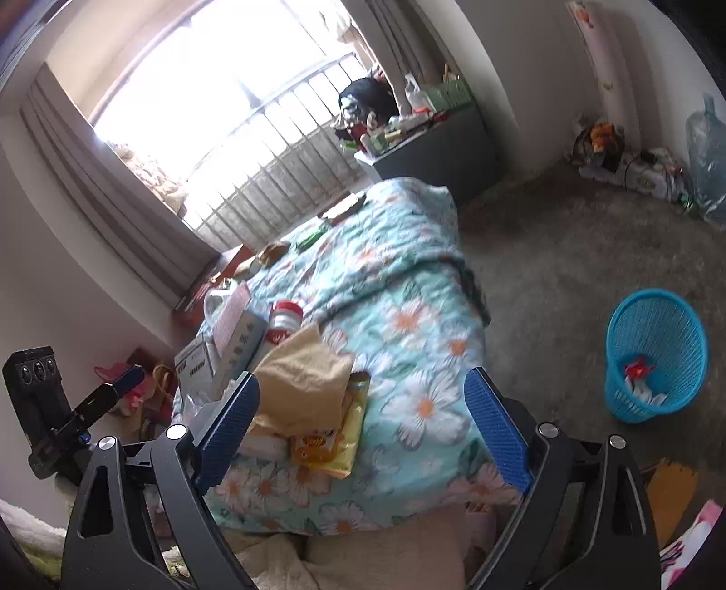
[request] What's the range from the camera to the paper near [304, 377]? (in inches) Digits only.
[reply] 9.7
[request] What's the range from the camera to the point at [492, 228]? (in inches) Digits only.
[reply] 41.5
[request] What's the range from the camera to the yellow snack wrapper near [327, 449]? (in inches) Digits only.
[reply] 8.9
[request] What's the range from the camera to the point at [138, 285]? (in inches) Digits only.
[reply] 50.7
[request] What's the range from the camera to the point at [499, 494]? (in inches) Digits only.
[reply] 6.8
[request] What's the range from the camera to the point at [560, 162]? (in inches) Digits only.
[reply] 40.8
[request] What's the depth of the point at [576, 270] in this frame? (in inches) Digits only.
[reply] 27.9
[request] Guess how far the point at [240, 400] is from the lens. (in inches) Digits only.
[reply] 3.8
